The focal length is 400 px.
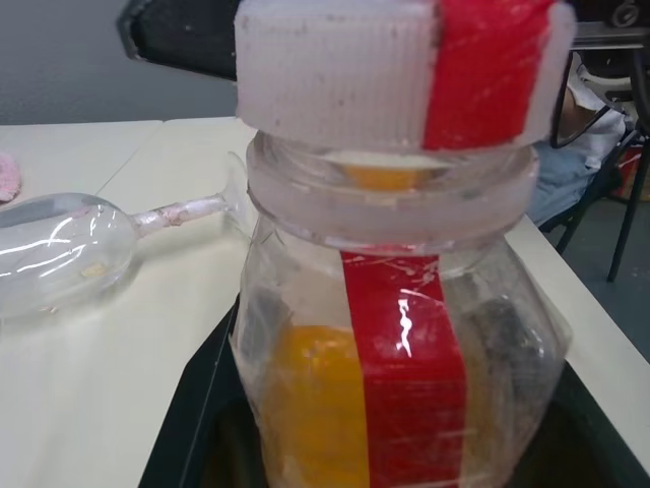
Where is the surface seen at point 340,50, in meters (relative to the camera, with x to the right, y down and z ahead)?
(0.002, -0.031, 0.064)

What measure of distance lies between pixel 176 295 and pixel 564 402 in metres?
0.247

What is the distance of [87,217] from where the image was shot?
0.253 metres

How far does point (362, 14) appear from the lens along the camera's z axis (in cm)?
6.3

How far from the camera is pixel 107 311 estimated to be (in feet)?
0.842

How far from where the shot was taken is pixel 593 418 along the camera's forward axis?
0.062m

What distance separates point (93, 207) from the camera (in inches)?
9.97

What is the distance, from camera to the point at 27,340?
238 mm

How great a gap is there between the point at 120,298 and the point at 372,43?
25.8 cm

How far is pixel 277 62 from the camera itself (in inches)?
2.81

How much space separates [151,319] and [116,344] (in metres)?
0.024

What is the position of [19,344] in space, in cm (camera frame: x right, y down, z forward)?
(-18.3, 5.8, 23.6)

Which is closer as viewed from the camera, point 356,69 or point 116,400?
point 356,69

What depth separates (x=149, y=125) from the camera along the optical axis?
0.579 metres

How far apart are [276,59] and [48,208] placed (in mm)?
249

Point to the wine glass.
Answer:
(70, 244)

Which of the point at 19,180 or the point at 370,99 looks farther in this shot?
the point at 19,180

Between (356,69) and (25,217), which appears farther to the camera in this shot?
(25,217)
